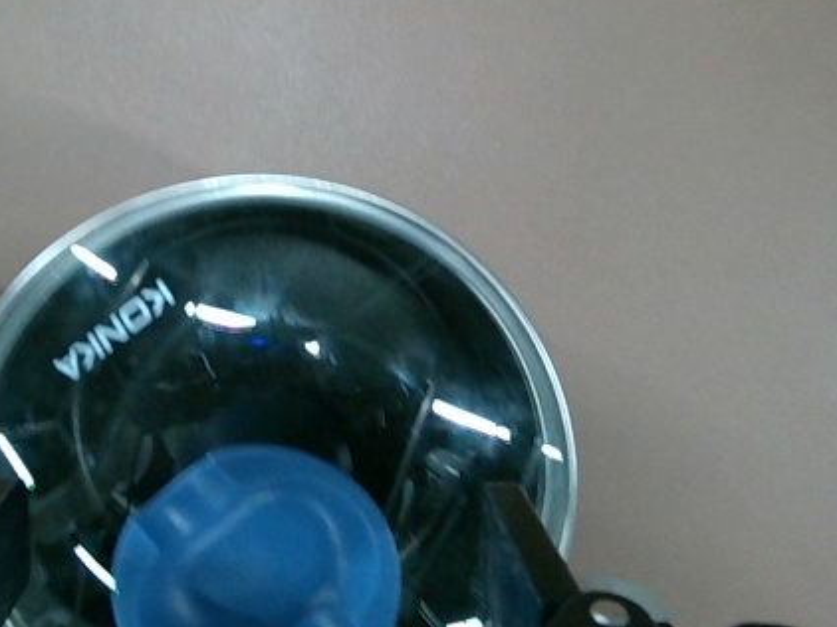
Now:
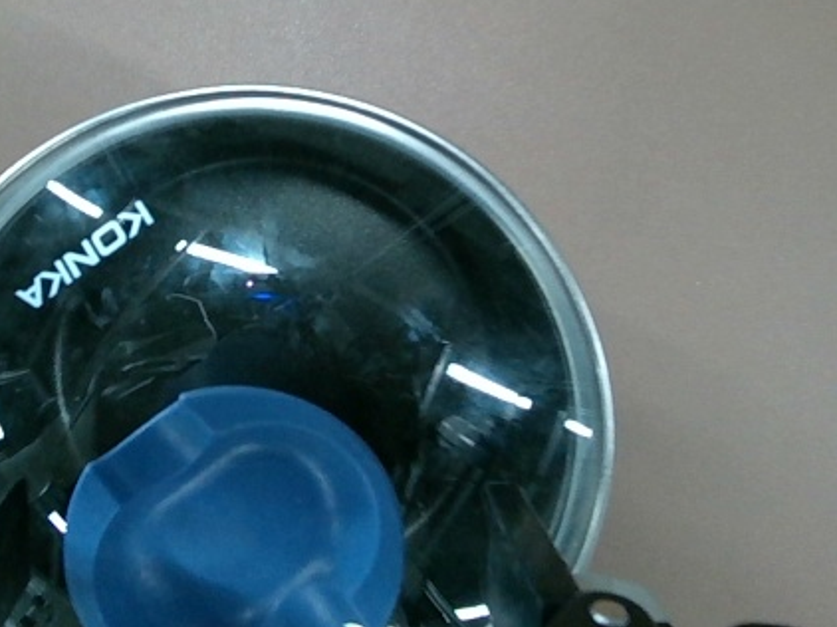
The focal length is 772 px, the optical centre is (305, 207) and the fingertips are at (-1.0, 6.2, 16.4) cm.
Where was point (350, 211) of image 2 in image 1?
[341, 269]
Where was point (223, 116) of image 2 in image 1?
[230, 203]
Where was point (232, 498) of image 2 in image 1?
[253, 542]
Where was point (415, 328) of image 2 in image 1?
[403, 380]
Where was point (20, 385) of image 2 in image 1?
[49, 435]
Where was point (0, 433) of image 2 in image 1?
[28, 475]
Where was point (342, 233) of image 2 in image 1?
[336, 291]
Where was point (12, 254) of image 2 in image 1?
[48, 328]
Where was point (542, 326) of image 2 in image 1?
[513, 373]
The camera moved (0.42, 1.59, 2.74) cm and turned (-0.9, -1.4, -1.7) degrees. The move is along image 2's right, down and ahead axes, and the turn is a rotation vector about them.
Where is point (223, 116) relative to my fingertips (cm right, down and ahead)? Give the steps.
Same point in image 1: (230, 203)
Lens distortion: small
Without the rotation = (230, 203) rotated by (0.9, 1.4, 1.7) degrees = (249, 189)
Parallax in y = 189 - 116 = 73 px
Pixels from centre = 189 - 207 = -18 px
Depth = (focal length * move down - pixels from centre * move ahead) / parallax = (772 * 1.59 - (-18) * 2.74) / 73 = (1227.48 - (-49.32)) / 73 = 1276.8 / 73 = 17.5 cm
Right of the camera = (x - centre x) * depth / focal length = (223 - 305) * 17.5 / 772 = -1.9 cm
Down from the camera = (y - centre y) * depth / focal length = (116 - 207) * 17.5 / 772 = -2.1 cm
Offset = (right, down, depth) - fingertips = (-1.9, -2.1, 17.5) - (-1.0, 6.2, 16.4) = (-0.9, -8.3, 1.1) cm
Between the fingers? no
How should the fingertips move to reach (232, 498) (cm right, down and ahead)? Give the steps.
Same point in image 1: (253, 542)
Lens distortion: small
Without the rotation = (253, 542) rotated by (0.9, 1.4, 1.7) degrees = (263, 526)
Parallax in x = 263 - 232 = 31 px
Pixels from centre = 263 - 305 = -42 px
Depth = (focal length * move right - pixels from centre * move ahead) / parallax = (772 * 0.42 - (-42) * 2.74) / 31 = (324.24 - (-115.08)) / 31 = 439.32 / 31 = 14.2 cm
Right of the camera = (x - centre x) * depth / focal length = (232 - 305) * 14.2 / 772 = -1.3 cm
Down from the camera = (y - centre y) * depth / focal length = (498 - 207) * 14.2 / 772 = 5.4 cm
Offset = (right, down, depth) - fingertips = (-1.3, 5.4, 14.2) - (-1.0, 6.2, 16.4) = (-0.3, -0.8, -2.2) cm
Between the fingers? maybe
